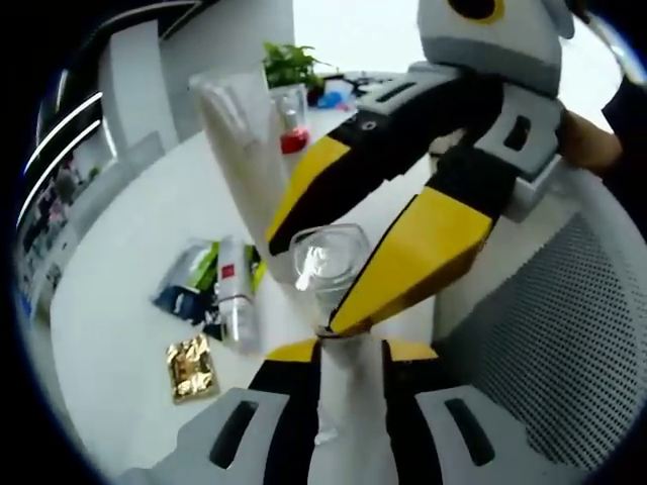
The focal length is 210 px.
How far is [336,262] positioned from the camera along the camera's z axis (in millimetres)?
69

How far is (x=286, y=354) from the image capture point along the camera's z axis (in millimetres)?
91

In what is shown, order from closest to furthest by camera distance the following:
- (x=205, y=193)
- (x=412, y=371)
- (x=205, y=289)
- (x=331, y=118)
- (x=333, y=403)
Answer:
(x=412, y=371) < (x=333, y=403) < (x=205, y=289) < (x=205, y=193) < (x=331, y=118)

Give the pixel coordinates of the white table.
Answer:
(121,253)

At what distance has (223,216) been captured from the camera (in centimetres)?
28.8

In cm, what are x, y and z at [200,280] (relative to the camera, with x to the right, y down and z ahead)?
(-16.6, 3.7, 20.6)

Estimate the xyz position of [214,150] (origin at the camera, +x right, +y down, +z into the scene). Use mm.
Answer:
(-61, -46, 79)

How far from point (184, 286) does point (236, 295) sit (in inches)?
4.07

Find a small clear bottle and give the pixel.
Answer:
[326,266]

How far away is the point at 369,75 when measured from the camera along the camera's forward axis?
1.20 meters

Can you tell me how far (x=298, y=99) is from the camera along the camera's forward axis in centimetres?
12.6

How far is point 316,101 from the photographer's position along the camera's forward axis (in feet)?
2.59

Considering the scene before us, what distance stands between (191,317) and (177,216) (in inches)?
9.38

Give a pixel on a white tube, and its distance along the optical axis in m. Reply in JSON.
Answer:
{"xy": [243, 141], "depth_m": 0.085}

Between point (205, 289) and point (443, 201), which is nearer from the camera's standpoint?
point (443, 201)

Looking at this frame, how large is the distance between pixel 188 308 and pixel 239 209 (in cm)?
15.5

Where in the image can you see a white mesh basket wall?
(546, 343)

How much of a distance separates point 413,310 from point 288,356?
12.5 centimetres

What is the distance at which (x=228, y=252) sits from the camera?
0.637 feet

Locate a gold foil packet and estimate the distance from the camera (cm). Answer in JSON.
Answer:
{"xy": [190, 367], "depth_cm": 14.1}

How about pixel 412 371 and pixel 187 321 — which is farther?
pixel 187 321

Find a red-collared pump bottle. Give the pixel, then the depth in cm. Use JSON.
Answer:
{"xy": [291, 126], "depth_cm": 13.1}

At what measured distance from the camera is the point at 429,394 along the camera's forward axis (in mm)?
58
